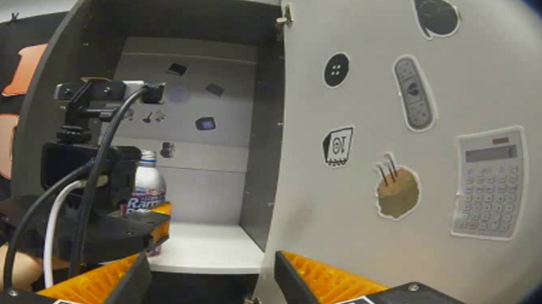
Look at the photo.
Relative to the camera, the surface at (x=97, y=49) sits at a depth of 37cm.
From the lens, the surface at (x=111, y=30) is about 41cm away.
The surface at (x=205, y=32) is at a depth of 55cm.
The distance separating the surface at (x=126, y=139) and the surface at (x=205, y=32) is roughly 38cm.
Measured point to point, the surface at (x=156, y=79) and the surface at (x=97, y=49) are 20cm apart.
